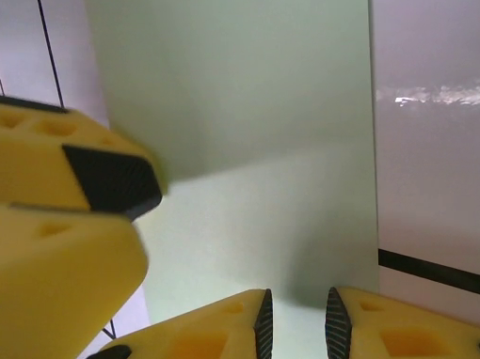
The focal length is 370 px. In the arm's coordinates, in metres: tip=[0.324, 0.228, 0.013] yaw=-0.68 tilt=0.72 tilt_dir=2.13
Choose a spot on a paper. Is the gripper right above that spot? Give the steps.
Paper: at (239, 81)
Where the gripper would land: (316, 296)
Error right in the picture ≈ -0.023 m
Error up in the picture ≈ 0.055 m
Picture right, in the arm's axes = (cos(yaw), sin(yaw)) = (cos(-0.68), sin(-0.68)) = (0.778, -0.629)
Picture up, in the arm's axes = (-sin(yaw), cos(yaw)) = (0.629, 0.778)
Move = error right × picture right + error up × picture up = -0.023 × (0.778, -0.629) + 0.055 × (0.629, 0.778) = (0.017, 0.057) m
Goal = tip + move = (0.324, 0.228) + (0.017, 0.057) = (0.341, 0.285) m
Distance to move = √(0.017² + 0.057²) = 0.059 m
Lined up (within 0.02 m)? 0.059 ≥ 0.02, so no
